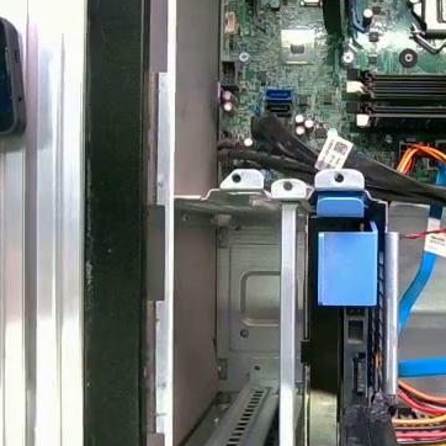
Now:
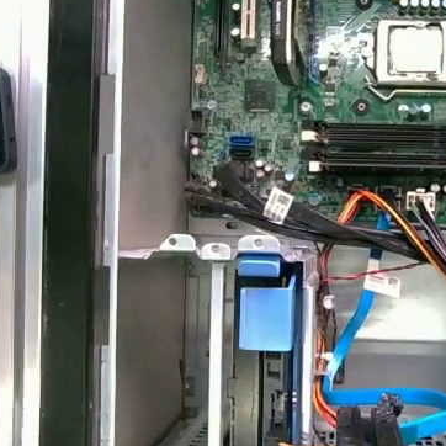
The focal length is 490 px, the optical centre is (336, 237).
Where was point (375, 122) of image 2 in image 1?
[423, 74]
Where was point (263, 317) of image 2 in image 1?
[345, 266]
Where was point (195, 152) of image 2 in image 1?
[227, 107]
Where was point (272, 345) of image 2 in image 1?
[357, 299]
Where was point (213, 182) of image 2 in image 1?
[249, 141]
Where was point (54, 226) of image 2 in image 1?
[99, 155]
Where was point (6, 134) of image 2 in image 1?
[14, 93]
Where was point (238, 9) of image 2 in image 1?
out of view
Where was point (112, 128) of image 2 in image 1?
[166, 41]
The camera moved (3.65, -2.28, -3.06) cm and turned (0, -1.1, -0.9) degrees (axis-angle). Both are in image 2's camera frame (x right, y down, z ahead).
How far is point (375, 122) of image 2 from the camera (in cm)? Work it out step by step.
Match in image 1: (423, 74)
Lens distortion: small
Corrected for the turn = (423, 74) rotated by (0, 1.1, 0.9) degrees = (435, 75)
Shift in x = 435 - 375 = 60 px
Pixels from centre = 435 - 336 = 99 px
Depth = (focal length * move right - pixels from centre * move ahead) / shift = (490 * 3.65 - 99 * (-3.06)) / 60 = (1788.5 - (-302.94)) / 60 = 2091.44 / 60 = 34.9 cm
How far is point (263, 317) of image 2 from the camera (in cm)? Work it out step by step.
Match in image 1: (345, 266)
Lens distortion: small
Corrected for the turn = (345, 266) rotated by (0, 1.1, 0.9) degrees = (354, 266)
Shift in x = 354 - 263 = 91 px
Pixels from centre = 354 - 336 = 18 px
Depth = (focal length * move right - pixels from centre * move ahead) / shift = (490 * 3.65 - 18 * (-3.06)) / 91 = (1788.5 - (-55.08)) / 91 = 1843.58 / 91 = 20.3 cm
